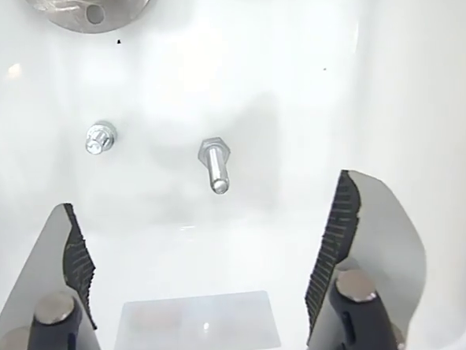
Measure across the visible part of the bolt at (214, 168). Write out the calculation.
Real span ≈ 2.7 cm
Edge pixels: (214, 137), (214, 192)
Span in the image = 192 - 137 = 55 px
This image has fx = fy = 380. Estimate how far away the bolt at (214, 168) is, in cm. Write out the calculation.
Depth = focal length * real span / span in the image = 380 * 2.7 / 55 = 18.7 cm
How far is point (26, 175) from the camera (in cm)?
18.1
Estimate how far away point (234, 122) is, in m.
0.180
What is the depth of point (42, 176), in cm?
18.2
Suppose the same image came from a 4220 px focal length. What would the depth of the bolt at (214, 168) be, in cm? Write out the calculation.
Depth = focal length * real span / span in the image = 4220 * 2.7 / 55 = 207.2 cm
